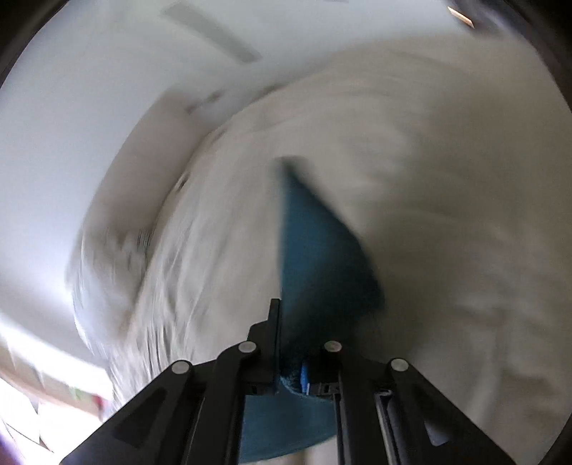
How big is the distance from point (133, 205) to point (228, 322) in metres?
1.886

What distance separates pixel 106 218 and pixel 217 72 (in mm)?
1696

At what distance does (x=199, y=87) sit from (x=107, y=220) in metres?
1.653

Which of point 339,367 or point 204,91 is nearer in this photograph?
point 339,367

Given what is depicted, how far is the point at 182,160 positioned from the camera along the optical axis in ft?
5.914

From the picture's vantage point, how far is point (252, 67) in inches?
55.72

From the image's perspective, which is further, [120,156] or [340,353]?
[120,156]

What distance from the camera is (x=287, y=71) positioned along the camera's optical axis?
136.7 centimetres

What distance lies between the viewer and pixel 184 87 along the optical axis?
5.582 feet

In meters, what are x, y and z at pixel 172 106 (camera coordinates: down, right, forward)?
(-1.426, -1.136, 1.651)

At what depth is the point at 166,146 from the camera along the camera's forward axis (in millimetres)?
1684

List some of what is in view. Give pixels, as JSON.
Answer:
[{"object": "sweater sleeve", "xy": [314, 257]}]

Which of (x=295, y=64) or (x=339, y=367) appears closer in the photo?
(x=339, y=367)

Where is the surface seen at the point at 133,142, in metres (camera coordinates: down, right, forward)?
(-0.964, -1.395, 1.479)

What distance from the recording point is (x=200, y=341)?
0.275 metres

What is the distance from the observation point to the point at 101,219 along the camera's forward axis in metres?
1.377

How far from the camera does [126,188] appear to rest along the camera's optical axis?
150.3 centimetres

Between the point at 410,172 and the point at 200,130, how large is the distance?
225.7cm
